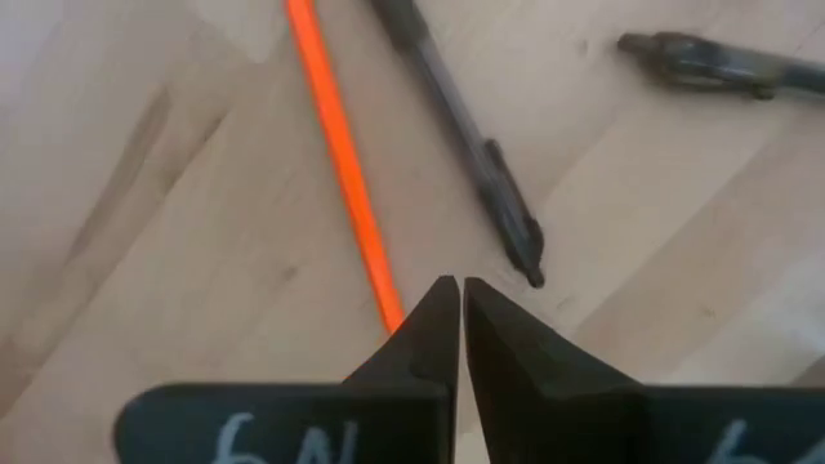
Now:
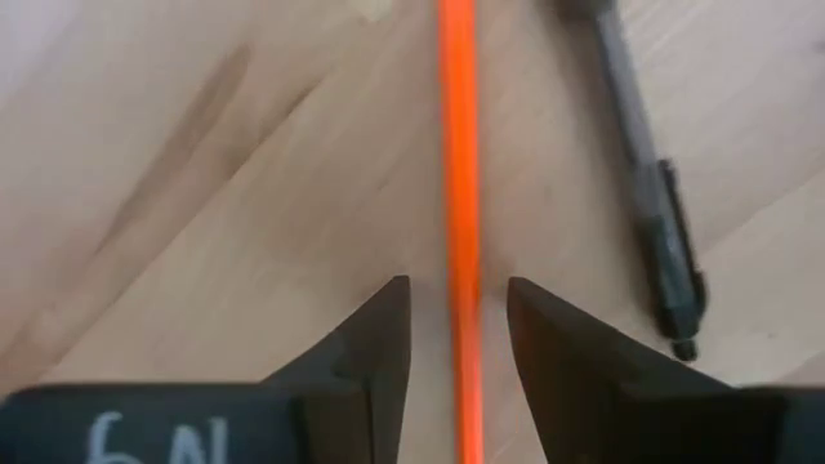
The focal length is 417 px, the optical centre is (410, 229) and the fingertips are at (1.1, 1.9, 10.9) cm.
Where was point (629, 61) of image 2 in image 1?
[450, 74]
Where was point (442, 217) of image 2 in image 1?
[340, 201]
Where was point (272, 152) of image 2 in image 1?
[200, 169]
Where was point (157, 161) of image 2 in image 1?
[108, 185]
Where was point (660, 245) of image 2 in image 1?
[500, 203]
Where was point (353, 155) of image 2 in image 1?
[263, 164]
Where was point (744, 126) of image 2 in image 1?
[542, 107]
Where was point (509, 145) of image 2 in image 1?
[379, 144]
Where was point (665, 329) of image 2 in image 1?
[516, 263]
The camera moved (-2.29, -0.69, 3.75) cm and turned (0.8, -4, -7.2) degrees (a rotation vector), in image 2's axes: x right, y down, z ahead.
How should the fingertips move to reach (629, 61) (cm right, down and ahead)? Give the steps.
Same point in image 1: (450, 74)
Lens distortion: small
Corrected for the turn = (450, 74) rotated by (-0.8, 4, 7.2) degrees = (498, 87)
Shift in x = 498 - 629 = -131 px
Pixels from centre = 498 - 410 = 88 px
Depth = (focal length * move right - pixels from centre * move ahead) / shift = (417 * (-2.29) - 88 * 3.75) / (-131) = (-954.93 - 330) / (-131) = -1284.93 / (-131) = 9.8 cm
Right of the camera = (x - centre x) * depth / focal length = (629 - 410) * 9.8 / 417 = 5.1 cm
Down from the camera = (y - centre y) * depth / focal length = (61 - 229) * 9.8 / 417 = -3.9 cm
From the fingertips = (right, down, depth) - fingertips = (5.1, -3.9, 9.8) - (1.1, 1.9, 10.9) = (4.0, -5.8, -1.1) cm
Would the fingertips close on that exact spot? no
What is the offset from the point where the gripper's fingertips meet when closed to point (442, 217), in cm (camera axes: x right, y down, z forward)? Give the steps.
Same point in image 1: (340, 201)
Lens distortion: small
Corrected for the turn = (340, 201) rotated by (-0.8, 4, 7.2) degrees = (373, 200)
Shift in x = 373 - 442 = -69 px
Pixels from centre = 373 - 410 = -37 px
Depth = (focal length * move right - pixels from centre * move ahead) / shift = (417 * (-2.29) - (-37) * 3.75) / (-69) = (-954.93 - (-138.75)) / (-69) = -816.18 / (-69) = 11.8 cm
Right of the camera = (x - centre x) * depth / focal length = (442 - 410) * 11.8 / 417 = 0.9 cm
Down from the camera = (y - centre y) * depth / focal length = (217 - 229) * 11.8 / 417 = -0.3 cm
From the fingertips = (right, down, depth) - fingertips = (0.9, -0.3, 11.8) - (1.1, 1.9, 10.9) = (-0.2, -2.2, 0.9) cm
Would the fingertips close on that exact spot? no
